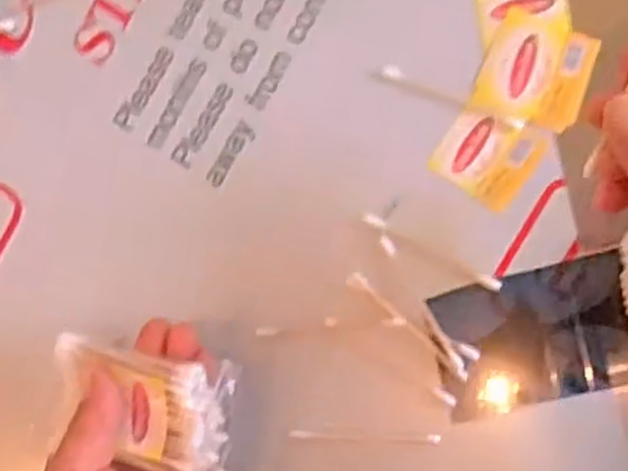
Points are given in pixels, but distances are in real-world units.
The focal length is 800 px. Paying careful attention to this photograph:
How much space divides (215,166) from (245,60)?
2.11 inches

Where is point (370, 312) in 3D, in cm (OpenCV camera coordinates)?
(2.7, 3.6, 37.0)

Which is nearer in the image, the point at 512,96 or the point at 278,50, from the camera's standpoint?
the point at 512,96

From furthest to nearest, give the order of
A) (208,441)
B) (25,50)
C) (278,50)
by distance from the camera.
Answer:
(25,50), (278,50), (208,441)

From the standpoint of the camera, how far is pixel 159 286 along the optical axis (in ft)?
1.301

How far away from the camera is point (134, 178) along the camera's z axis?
417mm

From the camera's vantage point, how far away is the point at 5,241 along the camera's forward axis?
1.453 ft

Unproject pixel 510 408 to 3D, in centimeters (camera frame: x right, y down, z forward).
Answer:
(9.0, 7.9, 34.9)

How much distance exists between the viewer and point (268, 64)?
1.345 ft

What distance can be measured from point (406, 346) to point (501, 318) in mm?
46

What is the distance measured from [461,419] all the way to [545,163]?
12.3 cm

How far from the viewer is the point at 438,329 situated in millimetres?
361

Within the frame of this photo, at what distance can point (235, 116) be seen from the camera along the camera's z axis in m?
0.411

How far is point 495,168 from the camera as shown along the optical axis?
0.364m

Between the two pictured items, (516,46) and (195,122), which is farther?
(195,122)

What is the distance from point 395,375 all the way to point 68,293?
168mm

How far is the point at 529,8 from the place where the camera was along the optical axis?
14.54 inches

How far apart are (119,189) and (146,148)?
2.5 cm

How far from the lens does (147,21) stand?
0.432 meters

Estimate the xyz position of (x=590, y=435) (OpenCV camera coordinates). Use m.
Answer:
(0.124, 0.090, 0.337)

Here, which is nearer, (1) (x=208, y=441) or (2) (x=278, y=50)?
(1) (x=208, y=441)

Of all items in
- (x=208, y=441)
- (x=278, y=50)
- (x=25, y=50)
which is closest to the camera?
(x=208, y=441)

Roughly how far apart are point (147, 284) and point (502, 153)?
0.178 m
